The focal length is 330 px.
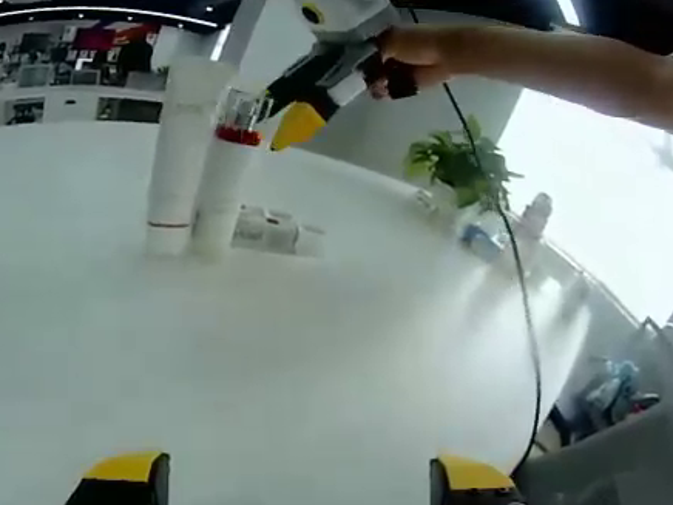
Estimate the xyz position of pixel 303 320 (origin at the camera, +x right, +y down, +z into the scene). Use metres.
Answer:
(-0.030, 0.061, 0.286)

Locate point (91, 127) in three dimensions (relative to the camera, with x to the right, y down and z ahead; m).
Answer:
(-0.659, -0.391, 0.679)

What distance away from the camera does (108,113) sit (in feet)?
7.224

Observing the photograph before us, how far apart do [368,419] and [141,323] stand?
181 millimetres

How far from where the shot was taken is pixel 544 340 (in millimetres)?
542

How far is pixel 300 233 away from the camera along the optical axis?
390 millimetres

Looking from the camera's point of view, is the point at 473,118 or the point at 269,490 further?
the point at 473,118

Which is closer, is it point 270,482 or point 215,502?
point 215,502

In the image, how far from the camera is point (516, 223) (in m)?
0.833

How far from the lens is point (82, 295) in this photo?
19.6 centimetres

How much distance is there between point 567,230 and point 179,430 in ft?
7.811

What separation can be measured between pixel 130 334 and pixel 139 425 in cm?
7.4

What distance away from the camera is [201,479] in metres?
0.126

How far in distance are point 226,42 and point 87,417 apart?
326.0 centimetres

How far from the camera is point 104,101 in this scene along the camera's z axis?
1.792 metres

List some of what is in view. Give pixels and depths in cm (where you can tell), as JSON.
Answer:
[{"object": "white power strip", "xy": [275, 230], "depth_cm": 37.0}, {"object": "white desk", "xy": [260, 371], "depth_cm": 21.3}, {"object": "red band", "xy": [238, 136]}]

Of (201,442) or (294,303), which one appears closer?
(201,442)

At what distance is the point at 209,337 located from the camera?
221mm
